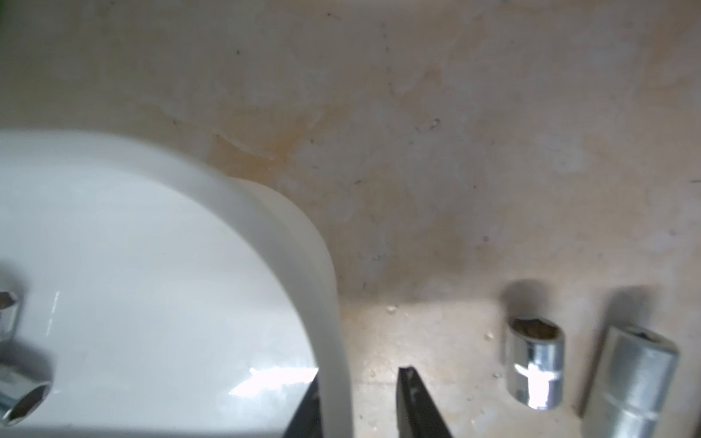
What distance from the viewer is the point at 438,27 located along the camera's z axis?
0.348ft

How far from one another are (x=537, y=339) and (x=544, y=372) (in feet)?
0.036

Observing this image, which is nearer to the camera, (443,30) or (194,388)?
(443,30)

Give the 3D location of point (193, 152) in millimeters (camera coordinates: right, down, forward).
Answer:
(-62, -25, 117)

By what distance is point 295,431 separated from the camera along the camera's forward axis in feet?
0.240

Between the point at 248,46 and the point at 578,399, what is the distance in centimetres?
19.0

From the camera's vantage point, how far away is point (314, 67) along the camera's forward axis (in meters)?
0.110

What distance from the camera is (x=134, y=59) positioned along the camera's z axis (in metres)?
0.113

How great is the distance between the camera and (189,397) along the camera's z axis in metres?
0.128

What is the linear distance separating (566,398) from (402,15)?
16.0 centimetres

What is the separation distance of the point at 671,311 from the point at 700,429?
54 millimetres

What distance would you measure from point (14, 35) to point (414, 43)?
0.153m

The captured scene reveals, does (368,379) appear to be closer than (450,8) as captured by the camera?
No

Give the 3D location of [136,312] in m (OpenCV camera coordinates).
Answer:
(-0.089, 0.037, 0.123)

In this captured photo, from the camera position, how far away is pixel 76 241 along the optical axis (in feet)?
0.392

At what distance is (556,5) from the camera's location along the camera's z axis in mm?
103

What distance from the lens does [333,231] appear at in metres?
0.118

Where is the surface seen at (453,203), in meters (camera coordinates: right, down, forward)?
(0.041, -0.006, 0.114)

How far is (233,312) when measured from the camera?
0.122 metres

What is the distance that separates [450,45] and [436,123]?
0.086ft

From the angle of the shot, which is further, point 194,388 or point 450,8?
point 194,388
